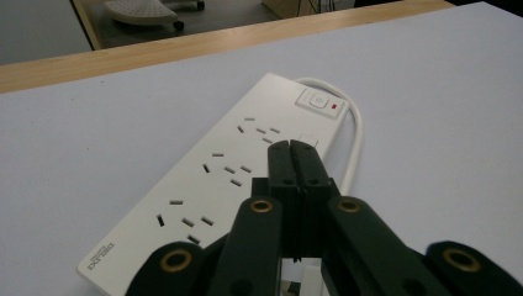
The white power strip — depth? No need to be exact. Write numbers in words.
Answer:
one hundred sixty-five millimetres
